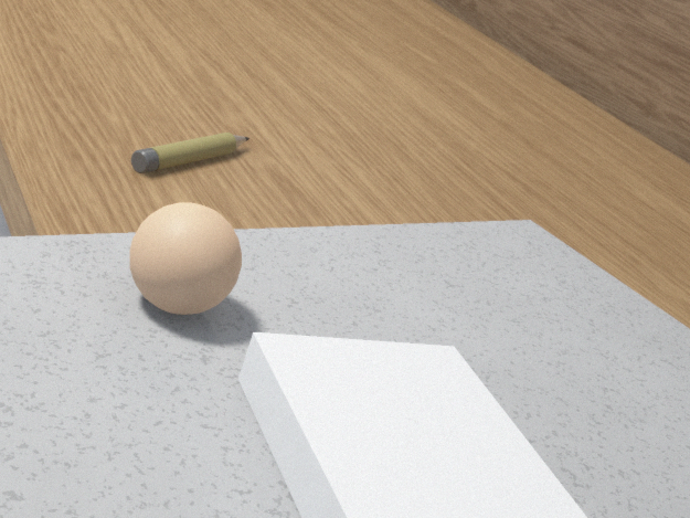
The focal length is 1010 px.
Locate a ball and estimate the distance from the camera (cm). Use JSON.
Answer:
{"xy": [186, 259], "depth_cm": 38.9}

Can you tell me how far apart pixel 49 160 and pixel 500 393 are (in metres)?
0.253

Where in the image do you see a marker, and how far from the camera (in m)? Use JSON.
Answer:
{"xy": [184, 151], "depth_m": 0.551}

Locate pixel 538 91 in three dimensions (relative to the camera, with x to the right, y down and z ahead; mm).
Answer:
(191, -166, 1013)

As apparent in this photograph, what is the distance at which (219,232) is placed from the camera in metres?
0.399

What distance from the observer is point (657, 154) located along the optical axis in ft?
3.059

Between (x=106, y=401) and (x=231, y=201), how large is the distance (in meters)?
0.205

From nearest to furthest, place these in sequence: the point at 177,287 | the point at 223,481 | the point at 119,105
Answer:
the point at 223,481 < the point at 177,287 < the point at 119,105

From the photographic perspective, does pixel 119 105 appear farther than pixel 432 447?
Yes

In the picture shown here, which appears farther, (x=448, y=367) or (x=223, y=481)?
(x=448, y=367)

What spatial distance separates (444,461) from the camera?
1.123 ft

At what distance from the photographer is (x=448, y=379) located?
39.3 centimetres

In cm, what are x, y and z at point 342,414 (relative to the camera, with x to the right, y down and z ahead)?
(-0.1, 5.3, 34.7)

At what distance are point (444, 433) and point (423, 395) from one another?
0.86 inches

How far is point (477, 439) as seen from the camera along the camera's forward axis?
36.1 centimetres

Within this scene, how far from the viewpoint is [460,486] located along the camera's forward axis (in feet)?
1.091

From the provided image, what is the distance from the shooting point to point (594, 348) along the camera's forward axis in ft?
1.694

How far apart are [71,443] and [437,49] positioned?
79.2 cm

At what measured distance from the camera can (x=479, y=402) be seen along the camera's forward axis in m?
0.385
